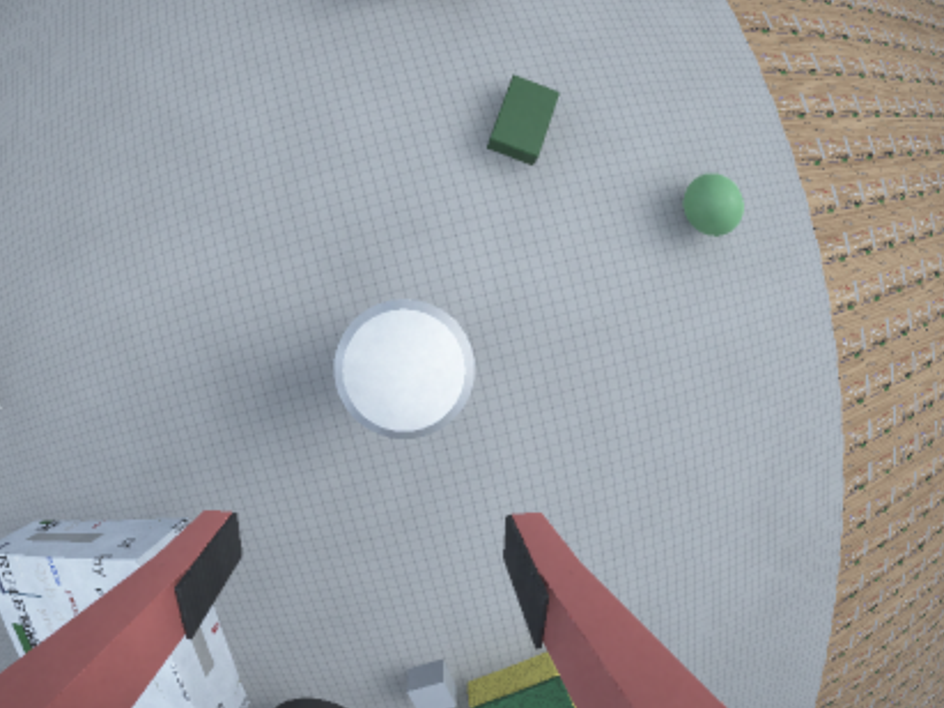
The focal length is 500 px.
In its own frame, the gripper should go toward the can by 0.9 centimeters to the right and 3.7 centimeters up.
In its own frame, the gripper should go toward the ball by 20.2 centimeters to the right and 12.8 centimeters up.
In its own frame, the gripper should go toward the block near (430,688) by 2.8 centimeters to the right and 20.7 centimeters down.
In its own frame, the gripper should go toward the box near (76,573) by 20.6 centimeters to the left and 10.6 centimeters down.
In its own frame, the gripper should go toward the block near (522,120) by 8.3 centimeters to the right and 17.7 centimeters up.
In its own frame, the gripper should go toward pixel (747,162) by 26.6 centimeters to the right and 17.6 centimeters up.
